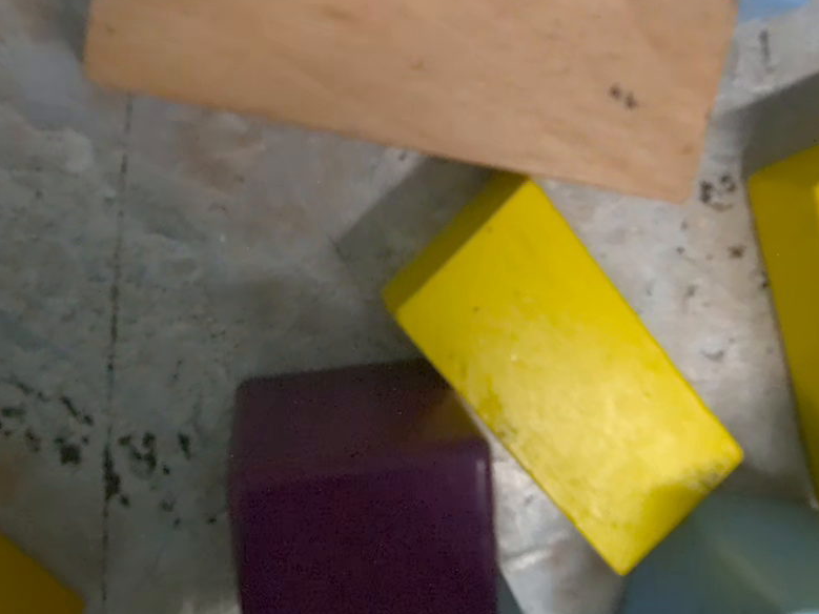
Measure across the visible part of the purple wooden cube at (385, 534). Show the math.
True span ≈ 2.8 cm
Edges: (237, 551), (492, 523)
Span in the image = √((492 - 237)² + (551 - 523)²) = 257 px
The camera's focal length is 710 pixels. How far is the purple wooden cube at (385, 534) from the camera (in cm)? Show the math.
Depth = focal length × true span / span in the image = 710 × 2.8 / 257 = 7.7 cm
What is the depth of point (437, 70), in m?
0.08
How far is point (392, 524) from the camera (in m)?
0.08
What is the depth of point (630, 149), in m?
0.09
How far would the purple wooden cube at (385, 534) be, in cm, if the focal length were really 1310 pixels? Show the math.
Depth = focal length × true span / span in the image = 1310 × 2.8 / 257 = 14.3 cm
